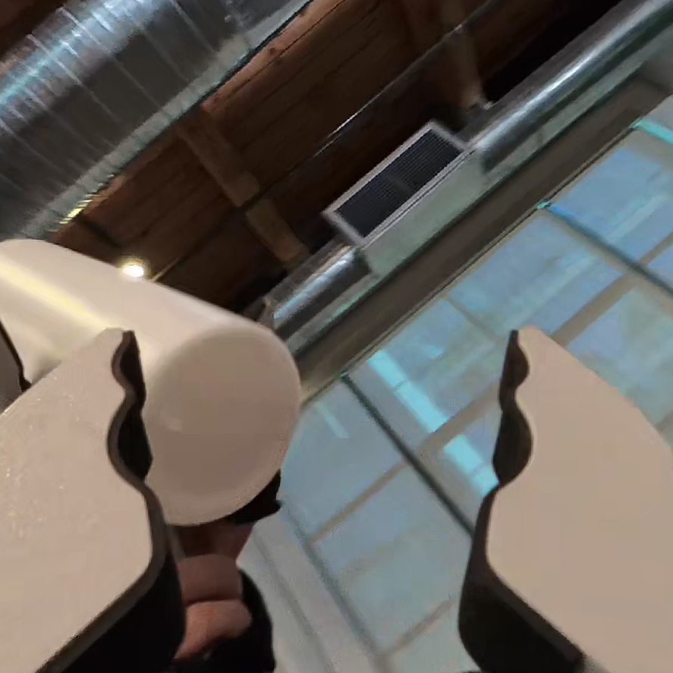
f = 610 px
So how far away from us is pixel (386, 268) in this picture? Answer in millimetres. Roughly 2976mm.
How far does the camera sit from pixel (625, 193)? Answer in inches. I'd say 136.3in.
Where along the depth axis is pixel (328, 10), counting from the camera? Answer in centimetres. I'd estimate 284.2cm.
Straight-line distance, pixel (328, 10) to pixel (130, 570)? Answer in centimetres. Looks like 315.9cm.
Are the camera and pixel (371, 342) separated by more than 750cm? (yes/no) no
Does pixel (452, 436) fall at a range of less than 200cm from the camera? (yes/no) no
